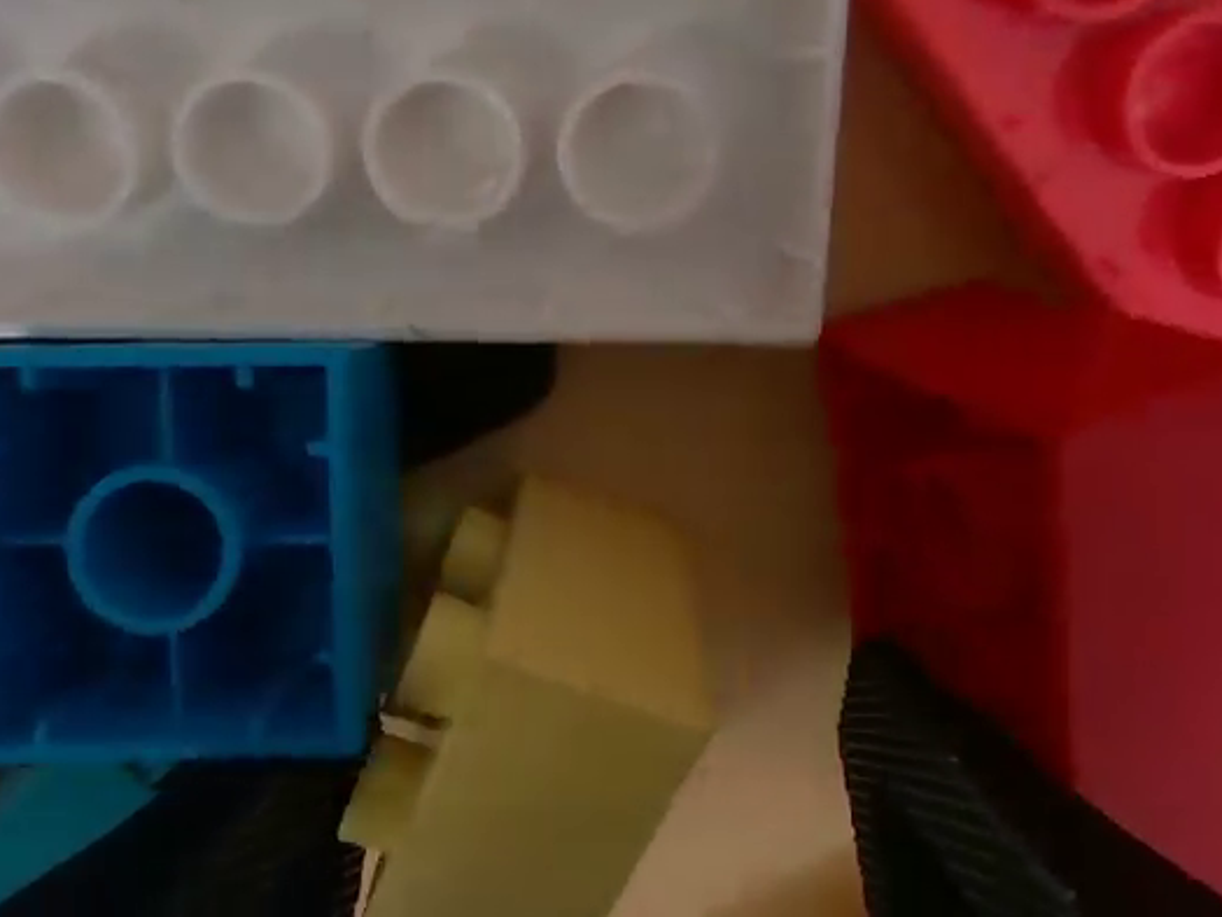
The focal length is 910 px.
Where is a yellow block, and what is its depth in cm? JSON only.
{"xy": [565, 710], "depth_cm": 6.9}
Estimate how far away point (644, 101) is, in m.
0.071
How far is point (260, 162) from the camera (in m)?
0.074
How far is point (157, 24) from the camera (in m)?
0.072
